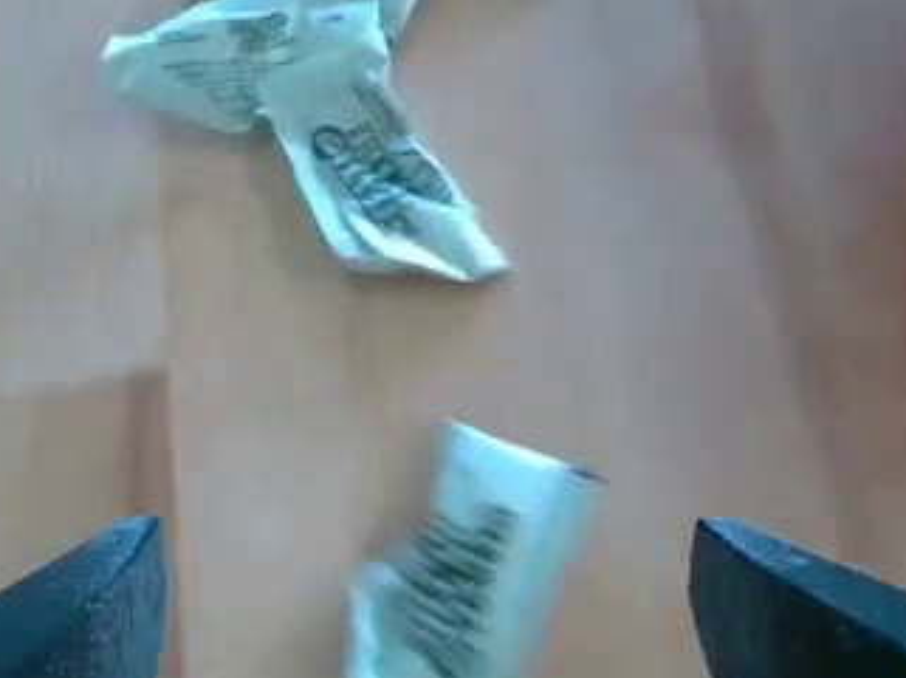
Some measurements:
Advance the TCP 8 cm along its approach direction: would it remain short of the lone sachet? Yes or no?

No

Give the lateral move that would center the gripper on the lone sachet.

Right by 1.0 cm

Gripper-frame vertical error to the lone sachet?

Down by 3.6 cm

